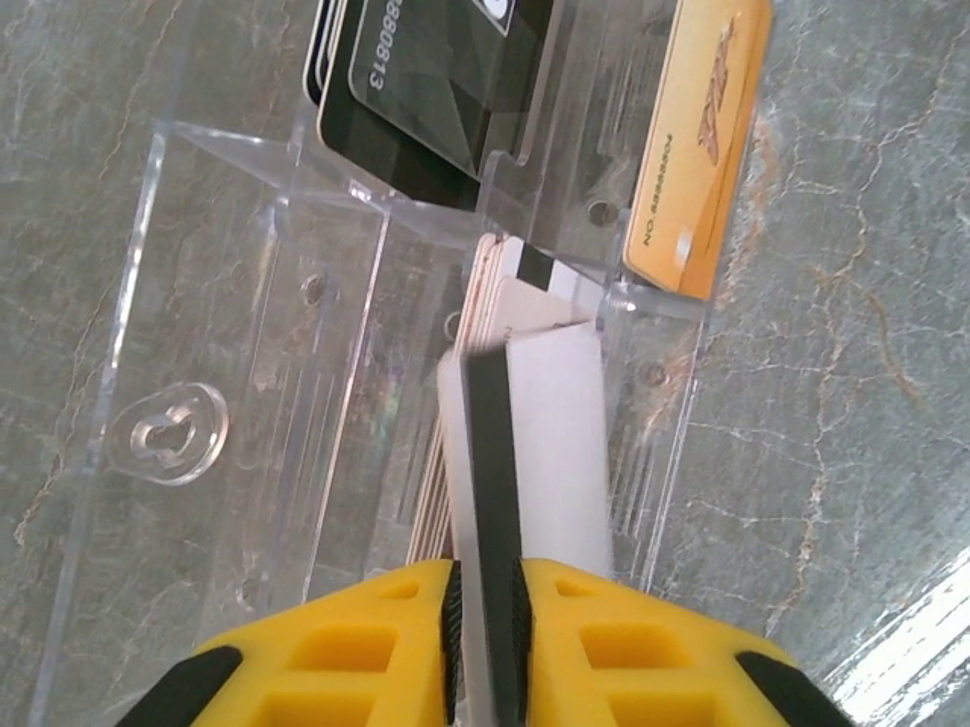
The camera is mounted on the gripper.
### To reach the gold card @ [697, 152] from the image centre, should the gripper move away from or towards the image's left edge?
away from

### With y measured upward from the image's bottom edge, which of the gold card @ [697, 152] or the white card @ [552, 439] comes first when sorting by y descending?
the gold card

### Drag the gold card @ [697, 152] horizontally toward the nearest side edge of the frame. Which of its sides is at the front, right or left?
right

